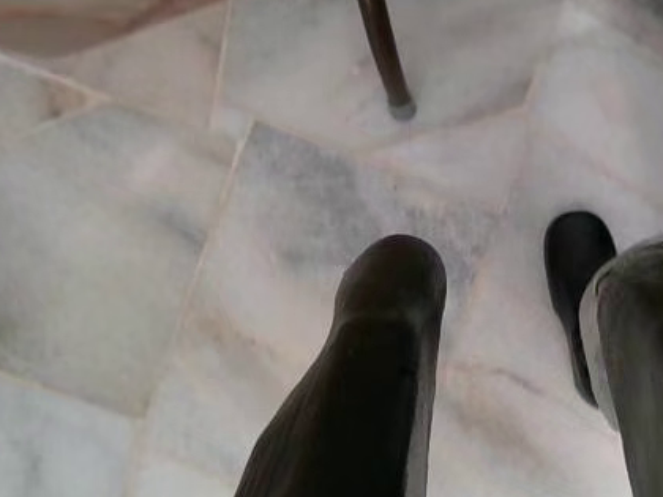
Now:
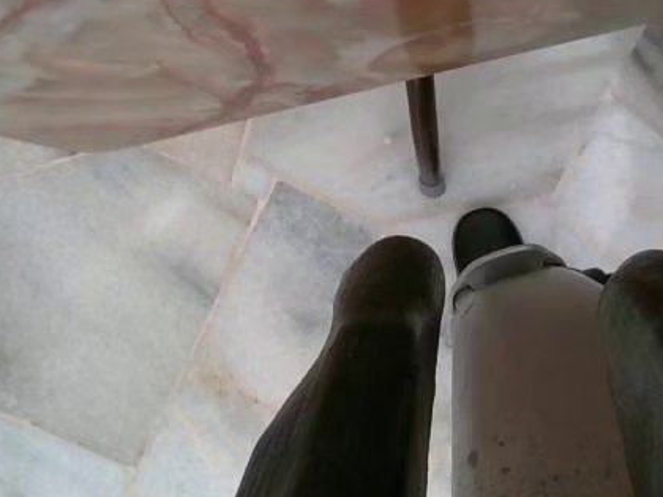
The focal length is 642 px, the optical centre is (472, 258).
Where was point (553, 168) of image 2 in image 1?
[521, 78]
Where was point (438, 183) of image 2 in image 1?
[406, 102]
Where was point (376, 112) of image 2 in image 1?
[341, 43]
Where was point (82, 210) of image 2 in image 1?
[70, 171]
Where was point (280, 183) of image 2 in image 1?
[256, 123]
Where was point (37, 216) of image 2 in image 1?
[28, 182]
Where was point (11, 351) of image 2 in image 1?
[16, 315]
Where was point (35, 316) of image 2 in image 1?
[35, 279]
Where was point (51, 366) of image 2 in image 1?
[55, 327]
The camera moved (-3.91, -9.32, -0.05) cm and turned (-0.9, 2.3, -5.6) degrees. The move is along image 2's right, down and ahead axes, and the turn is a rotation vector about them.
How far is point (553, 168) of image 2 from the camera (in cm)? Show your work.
Match in image 1: (521, 78)
Lens distortion: small
Without the rotation = (521, 78) rotated by (0.9, -2.3, 5.6) degrees = (513, 72)
Disparity in y = 72 - 168 = -96 px
Pixels from centre = 72 - 258 = -186 px
Depth = (focal length * move down - pixels from centre * move ahead) / disparity = (642 * (-9.32) - (-186) * (-0.05)) / (-96) = (-5983.44 - 9.3) / (-96) = -5992.74 / (-96) = 62.4 cm
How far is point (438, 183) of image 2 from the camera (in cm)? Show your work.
Match in image 1: (406, 102)
Lens distortion: small
Without the rotation = (406, 102) rotated by (0.9, -2.3, 5.6) degrees = (396, 84)
Disparity in y = 84 - 183 = -99 px
Pixels from centre = 84 - 258 = -174 px
Depth = (focal length * move down - pixels from centre * move ahead) / disparity = (642 * (-9.32) - (-174) * (-0.05)) / (-99) = (-5983.44 - 8.7) / (-99) = -5992.14 / (-99) = 60.5 cm
